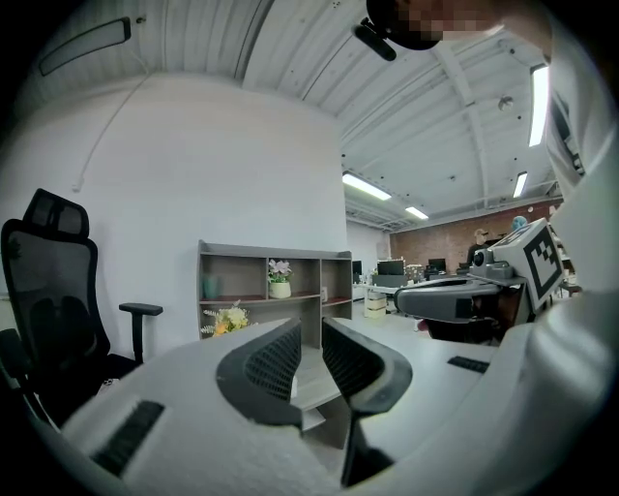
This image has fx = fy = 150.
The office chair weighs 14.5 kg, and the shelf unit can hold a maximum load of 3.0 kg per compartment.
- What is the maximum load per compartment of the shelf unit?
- The shelf unit can hold a maximum of 3.0 kg per compartment.
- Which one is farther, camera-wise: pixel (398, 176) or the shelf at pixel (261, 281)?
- Pixel (398, 176).
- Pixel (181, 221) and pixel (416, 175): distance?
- Approximately 11.1 feet.
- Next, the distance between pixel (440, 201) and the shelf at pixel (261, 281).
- Approximately 14.7 feet.
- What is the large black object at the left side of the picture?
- It is an office chair with a headrest and armrests.
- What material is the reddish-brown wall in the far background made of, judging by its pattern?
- Brick
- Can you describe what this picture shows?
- A wide-angle view of an office with a dark gripper in the foreground, a shelf unit holding flowers against a white wall, a black chair on the left and desks with monitors in the back.
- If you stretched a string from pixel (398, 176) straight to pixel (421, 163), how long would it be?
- Approximately 1.7 feet.
